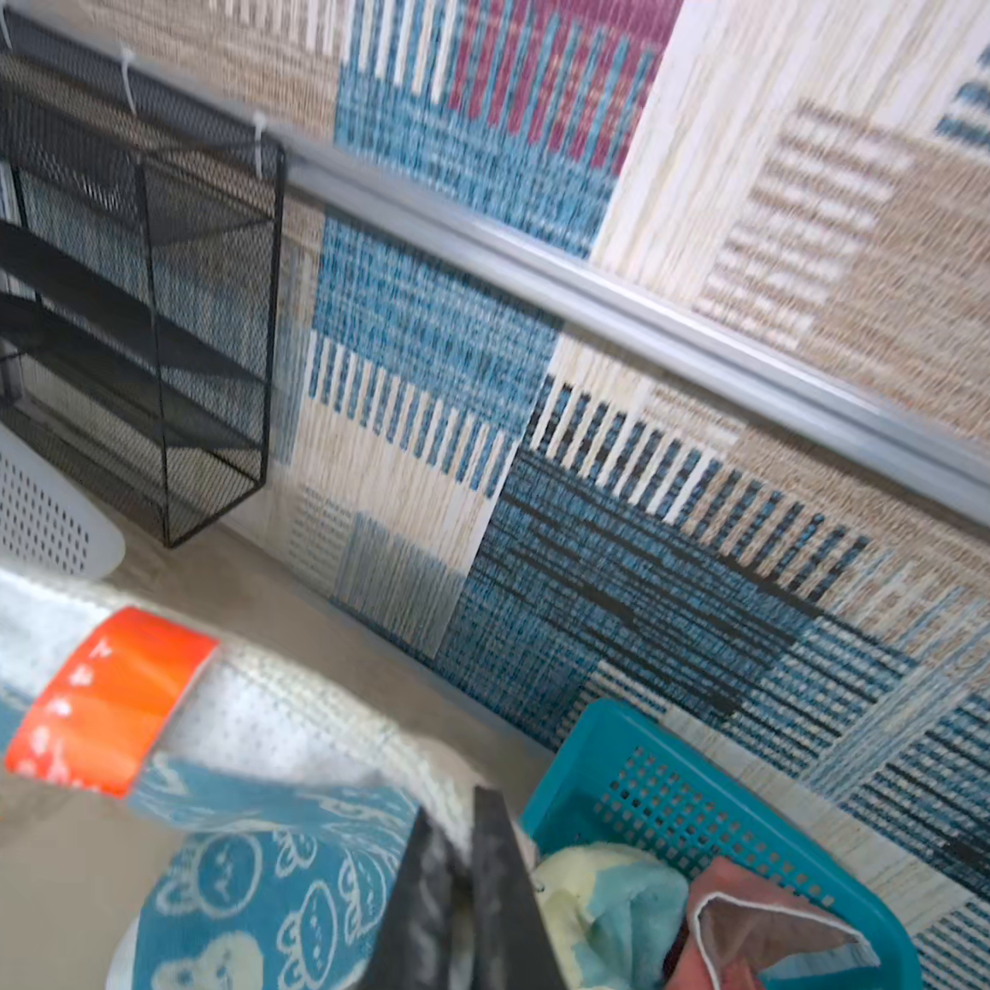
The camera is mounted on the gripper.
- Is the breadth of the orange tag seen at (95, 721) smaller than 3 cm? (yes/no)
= yes
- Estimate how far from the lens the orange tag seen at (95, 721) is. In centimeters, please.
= 9.1
